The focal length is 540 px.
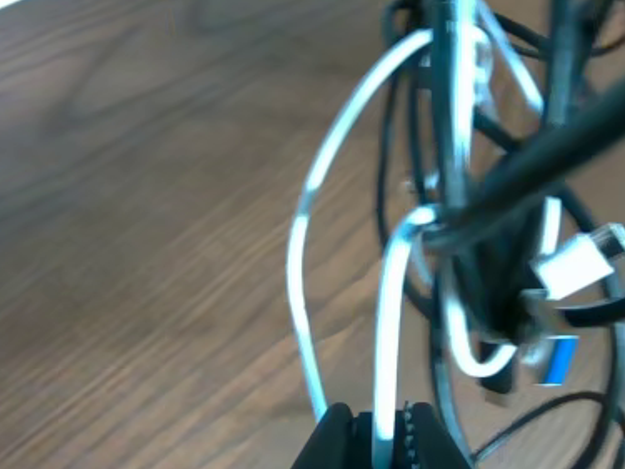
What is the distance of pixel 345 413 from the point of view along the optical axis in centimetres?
8.6

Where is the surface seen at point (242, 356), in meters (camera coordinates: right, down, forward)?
(-0.043, 0.077, 0.350)

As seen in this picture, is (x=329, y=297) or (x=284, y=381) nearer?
(x=284, y=381)

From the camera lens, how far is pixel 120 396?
329mm

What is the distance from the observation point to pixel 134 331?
347 millimetres

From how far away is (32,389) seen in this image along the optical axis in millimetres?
325

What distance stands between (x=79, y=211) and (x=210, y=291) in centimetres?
10.1

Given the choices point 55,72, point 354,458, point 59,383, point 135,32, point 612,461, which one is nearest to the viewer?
point 354,458

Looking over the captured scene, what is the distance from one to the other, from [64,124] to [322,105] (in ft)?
0.618

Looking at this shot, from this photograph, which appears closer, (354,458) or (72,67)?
(354,458)

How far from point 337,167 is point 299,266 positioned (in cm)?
9.2

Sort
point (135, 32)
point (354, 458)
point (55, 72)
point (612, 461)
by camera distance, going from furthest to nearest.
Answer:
point (135, 32) > point (55, 72) > point (612, 461) > point (354, 458)

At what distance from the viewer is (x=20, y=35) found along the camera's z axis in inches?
16.85

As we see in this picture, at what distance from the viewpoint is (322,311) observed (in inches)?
14.60

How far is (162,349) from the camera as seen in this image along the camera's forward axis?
0.344m

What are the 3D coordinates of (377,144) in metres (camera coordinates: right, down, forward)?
(0.054, -0.073, 0.440)

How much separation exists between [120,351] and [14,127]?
17.5 cm

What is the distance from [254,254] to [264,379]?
86 mm

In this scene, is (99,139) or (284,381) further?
(99,139)

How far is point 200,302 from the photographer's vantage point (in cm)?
36.0

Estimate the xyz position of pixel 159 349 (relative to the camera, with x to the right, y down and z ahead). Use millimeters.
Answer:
(-92, 71, 344)

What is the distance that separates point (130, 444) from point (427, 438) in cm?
28.4

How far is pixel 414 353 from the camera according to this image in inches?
14.52
